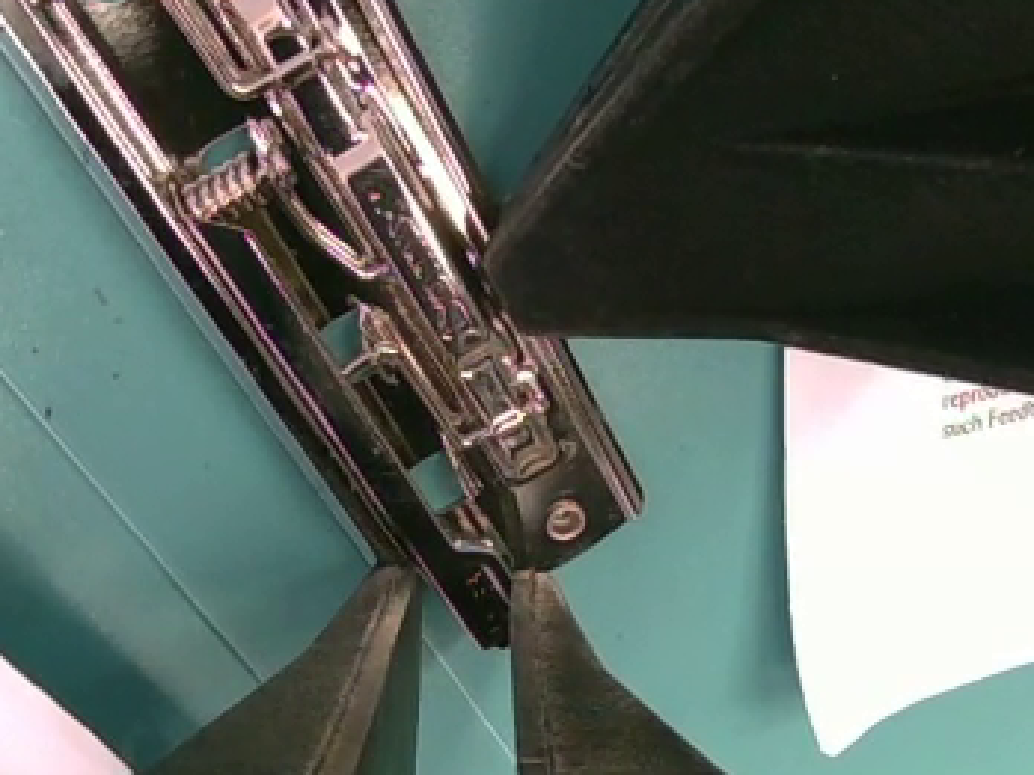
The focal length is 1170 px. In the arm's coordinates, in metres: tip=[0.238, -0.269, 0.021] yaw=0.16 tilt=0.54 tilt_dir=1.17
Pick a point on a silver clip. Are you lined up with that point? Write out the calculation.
Silver clip: at (313, 203)
Going straight down, the gripper lands at: (462, 573)
Offset right in the image: about -0.017 m
Offset up in the image: about 0.051 m
Image right, in the arm's axes = (cos(yaw), sin(yaw)) = (cos(0.16), sin(0.16)) = (0.987, 0.159)
Image up, in the arm's axes = (-sin(yaw), cos(yaw)) = (-0.159, 0.987)
Move = offset right * image right + offset up * image up = -0.017 * (0.987, 0.159) + 0.051 * (-0.159, 0.987) = (-0.025, 0.048) m
New position = tip + move = (0.238, -0.269) + (-0.025, 0.048) = (0.213, -0.221) m
Distance to move = sqrt((-0.025)^2 + 0.048^2) = 0.054 m
Lined up (within 0.02 m)? 0.054 >= 0.02, so no
